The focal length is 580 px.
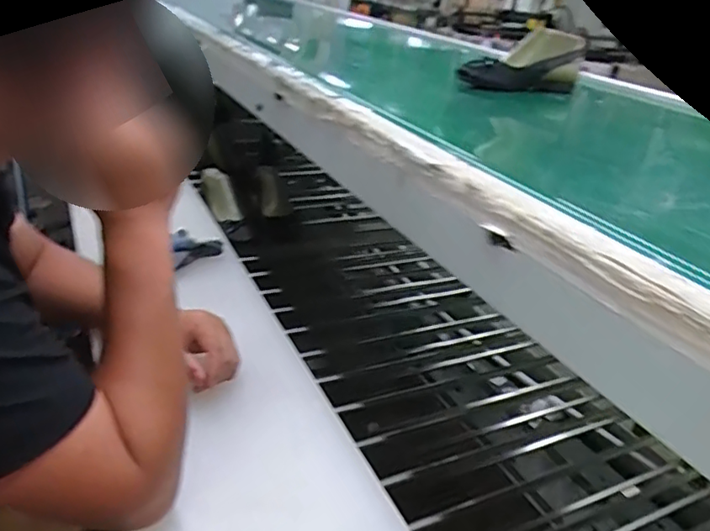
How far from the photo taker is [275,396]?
0.62 m

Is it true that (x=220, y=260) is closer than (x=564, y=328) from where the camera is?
No

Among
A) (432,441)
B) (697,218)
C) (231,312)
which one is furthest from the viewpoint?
(231,312)

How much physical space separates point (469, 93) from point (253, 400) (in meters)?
0.69

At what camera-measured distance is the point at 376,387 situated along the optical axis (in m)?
0.85

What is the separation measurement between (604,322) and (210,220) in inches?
42.23

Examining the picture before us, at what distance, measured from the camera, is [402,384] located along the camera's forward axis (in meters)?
0.87

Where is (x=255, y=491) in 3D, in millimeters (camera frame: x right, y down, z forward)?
(-94, 213, 545)

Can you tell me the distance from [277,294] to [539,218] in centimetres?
68.9

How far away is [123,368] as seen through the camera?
0.48 m

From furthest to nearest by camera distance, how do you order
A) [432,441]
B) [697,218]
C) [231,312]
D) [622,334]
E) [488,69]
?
[488,69], [231,312], [432,441], [622,334], [697,218]

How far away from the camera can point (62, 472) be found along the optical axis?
0.43 m

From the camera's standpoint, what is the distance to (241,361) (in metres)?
0.73

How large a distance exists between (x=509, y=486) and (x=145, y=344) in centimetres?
47.1

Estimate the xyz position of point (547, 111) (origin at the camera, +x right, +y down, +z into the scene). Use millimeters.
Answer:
(373, -299, 1124)

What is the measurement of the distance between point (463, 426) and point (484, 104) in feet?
1.92

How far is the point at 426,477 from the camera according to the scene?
2.287 feet

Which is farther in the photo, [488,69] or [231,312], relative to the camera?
[488,69]

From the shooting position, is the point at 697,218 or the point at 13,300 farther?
the point at 697,218

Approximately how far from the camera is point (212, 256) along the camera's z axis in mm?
1005

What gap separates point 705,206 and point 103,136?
617mm

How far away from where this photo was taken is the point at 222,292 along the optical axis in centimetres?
91.6

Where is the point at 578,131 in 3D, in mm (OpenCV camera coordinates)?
(462, -278, 1199)
